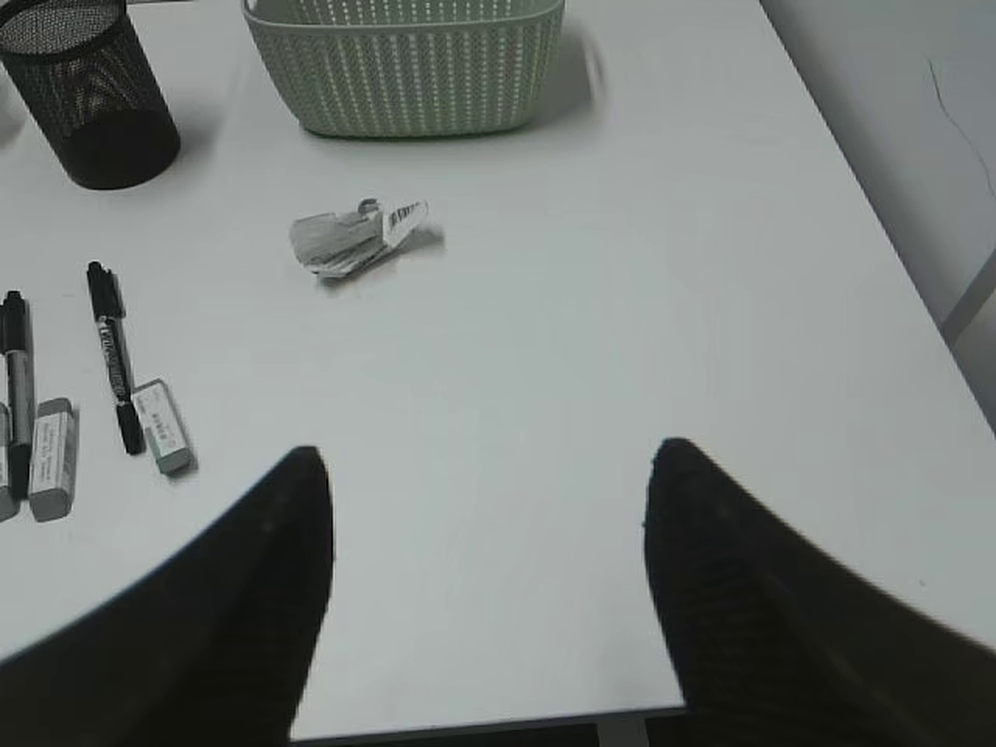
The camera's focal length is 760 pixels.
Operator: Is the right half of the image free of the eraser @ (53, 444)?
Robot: Yes.
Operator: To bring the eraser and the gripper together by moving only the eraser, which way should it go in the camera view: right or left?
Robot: Right.
